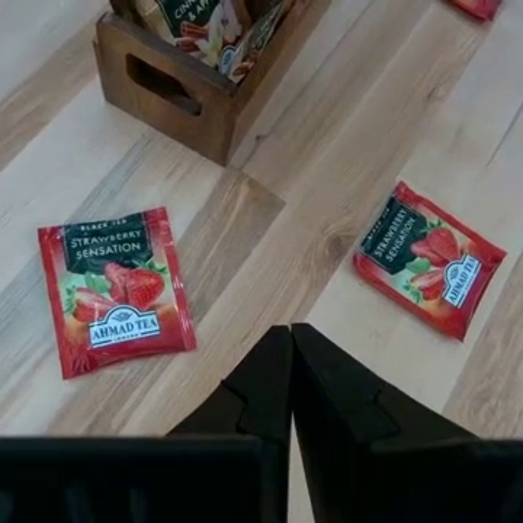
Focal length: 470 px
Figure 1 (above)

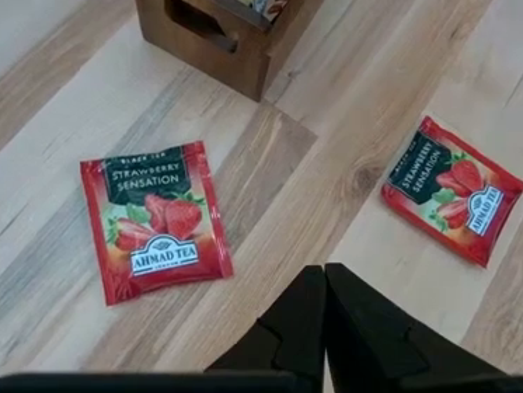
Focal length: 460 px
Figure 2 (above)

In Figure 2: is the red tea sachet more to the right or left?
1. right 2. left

2. left

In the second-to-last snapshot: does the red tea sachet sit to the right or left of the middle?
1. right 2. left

2. left

